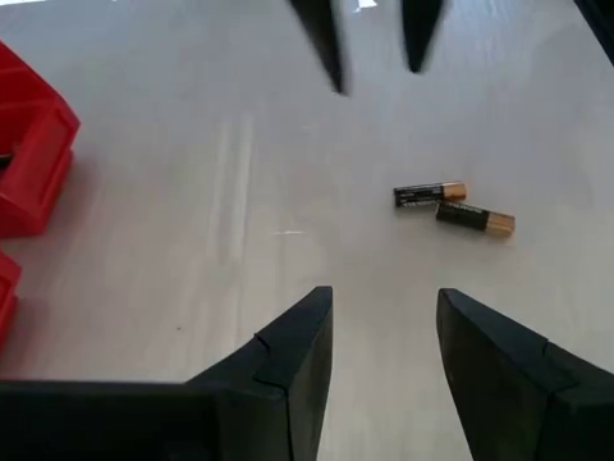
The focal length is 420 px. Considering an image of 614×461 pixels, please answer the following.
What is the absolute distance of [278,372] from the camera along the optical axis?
65 mm

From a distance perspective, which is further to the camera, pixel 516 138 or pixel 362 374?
pixel 516 138

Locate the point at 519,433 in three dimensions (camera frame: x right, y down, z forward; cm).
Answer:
(3.3, 3.2, 6.2)

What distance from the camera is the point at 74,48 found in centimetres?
45.2

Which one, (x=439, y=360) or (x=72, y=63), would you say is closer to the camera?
(x=439, y=360)

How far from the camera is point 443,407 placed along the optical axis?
0.212 m

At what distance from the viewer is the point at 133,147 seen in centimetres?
35.5

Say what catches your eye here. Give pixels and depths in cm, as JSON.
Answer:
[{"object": "white table", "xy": [453, 204], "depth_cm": 26.7}]

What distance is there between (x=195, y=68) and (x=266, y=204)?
18.7 centimetres

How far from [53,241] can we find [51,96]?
106mm

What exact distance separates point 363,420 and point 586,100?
0.990 ft

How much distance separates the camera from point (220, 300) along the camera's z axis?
26.5cm

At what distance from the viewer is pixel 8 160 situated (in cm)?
34.9

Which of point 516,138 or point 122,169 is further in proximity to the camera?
point 122,169

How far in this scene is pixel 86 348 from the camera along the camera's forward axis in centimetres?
25.9

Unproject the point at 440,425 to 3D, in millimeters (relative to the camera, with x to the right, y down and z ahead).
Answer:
(69, 101, 208)

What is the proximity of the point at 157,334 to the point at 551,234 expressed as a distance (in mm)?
257

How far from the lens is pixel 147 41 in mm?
442
